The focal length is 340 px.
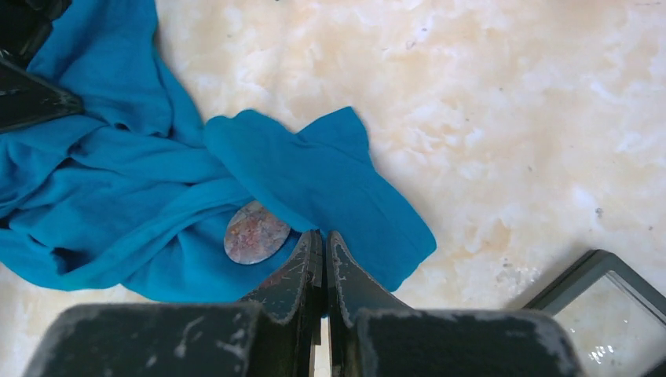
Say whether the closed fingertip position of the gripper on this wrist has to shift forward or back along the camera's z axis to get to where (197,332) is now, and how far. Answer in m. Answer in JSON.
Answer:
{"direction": "back", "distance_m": 0.117}

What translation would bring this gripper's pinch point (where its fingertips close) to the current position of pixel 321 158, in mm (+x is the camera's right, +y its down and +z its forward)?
(-4, -42, 81)

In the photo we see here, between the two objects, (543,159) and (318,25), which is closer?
(543,159)

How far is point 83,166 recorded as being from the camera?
0.265m

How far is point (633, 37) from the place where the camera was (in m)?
0.201

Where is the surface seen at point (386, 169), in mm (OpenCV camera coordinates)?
(36, -15, 230)

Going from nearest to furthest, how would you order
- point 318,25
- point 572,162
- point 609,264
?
1. point 609,264
2. point 572,162
3. point 318,25

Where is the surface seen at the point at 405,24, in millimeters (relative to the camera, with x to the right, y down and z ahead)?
(51, -117, 237)

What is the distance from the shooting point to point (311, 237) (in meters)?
0.130

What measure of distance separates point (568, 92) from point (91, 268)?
34.5 centimetres

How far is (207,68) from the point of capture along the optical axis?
0.902 feet

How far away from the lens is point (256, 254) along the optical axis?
222mm

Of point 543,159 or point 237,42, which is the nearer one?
point 543,159

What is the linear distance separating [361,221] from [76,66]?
0.865 feet

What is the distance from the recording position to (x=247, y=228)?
0.747 ft

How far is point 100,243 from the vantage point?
0.253 m

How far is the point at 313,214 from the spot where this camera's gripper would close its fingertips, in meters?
0.069

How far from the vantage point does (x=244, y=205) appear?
0.775 feet

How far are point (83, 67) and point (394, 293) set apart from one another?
0.299m

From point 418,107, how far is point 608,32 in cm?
12.0

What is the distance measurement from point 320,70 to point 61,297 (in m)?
0.289

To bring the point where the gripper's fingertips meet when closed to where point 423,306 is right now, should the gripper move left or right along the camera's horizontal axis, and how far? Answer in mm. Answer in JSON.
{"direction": "right", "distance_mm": 61}

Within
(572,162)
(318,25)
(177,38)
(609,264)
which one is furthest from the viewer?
(177,38)

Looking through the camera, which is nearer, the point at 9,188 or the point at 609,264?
the point at 609,264

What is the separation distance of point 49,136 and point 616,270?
0.379m

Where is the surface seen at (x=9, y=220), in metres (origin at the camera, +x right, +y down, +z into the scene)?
(-0.258, 0.023, 0.268)

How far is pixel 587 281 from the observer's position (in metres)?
0.175
